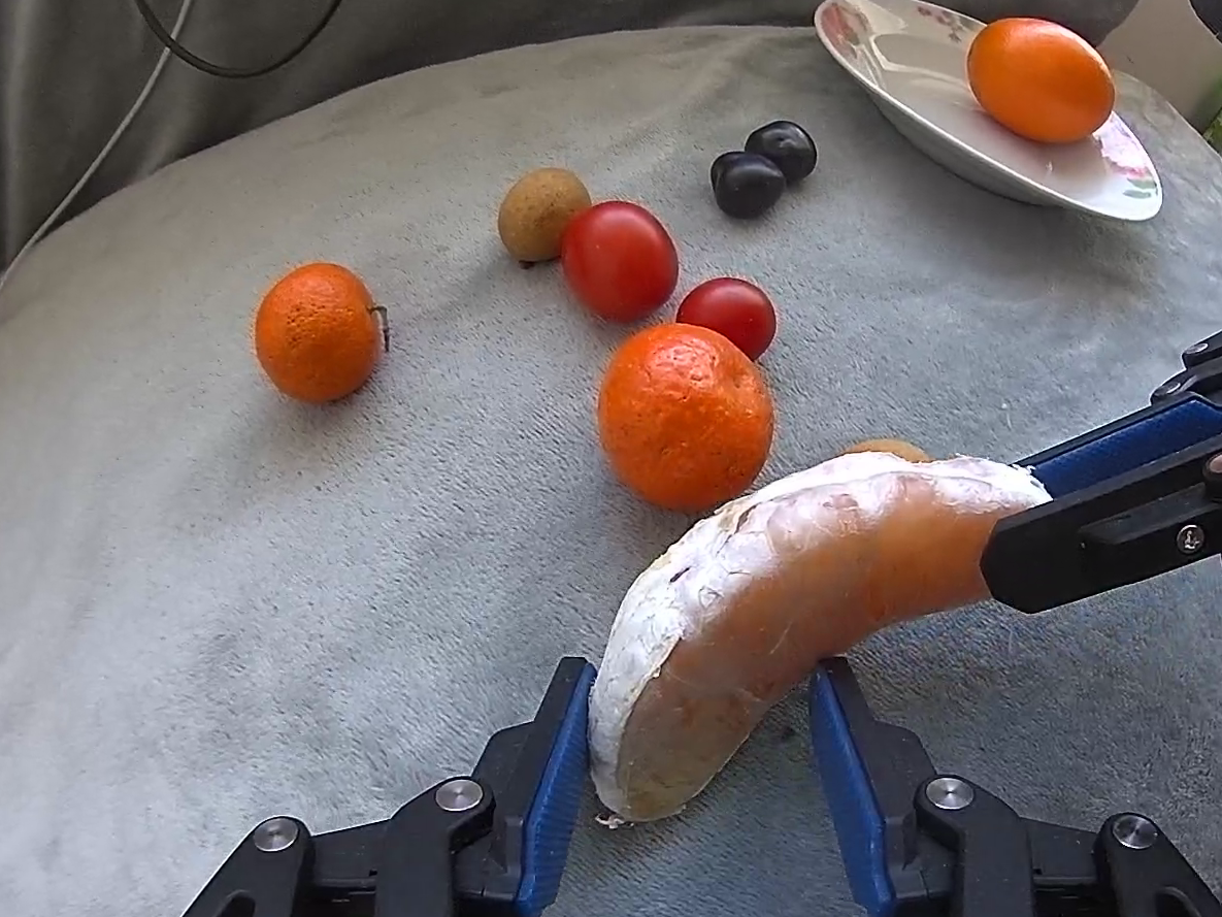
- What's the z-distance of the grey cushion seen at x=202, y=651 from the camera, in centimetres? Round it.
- 12 centimetres
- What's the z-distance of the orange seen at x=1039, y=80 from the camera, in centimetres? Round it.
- 20 centimetres
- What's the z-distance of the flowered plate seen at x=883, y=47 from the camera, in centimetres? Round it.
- 24 centimetres
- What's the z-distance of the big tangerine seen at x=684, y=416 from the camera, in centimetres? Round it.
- 12 centimetres
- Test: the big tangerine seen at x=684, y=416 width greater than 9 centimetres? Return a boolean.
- false
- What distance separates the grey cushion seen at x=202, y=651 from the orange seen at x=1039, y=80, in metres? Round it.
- 0.36 metres
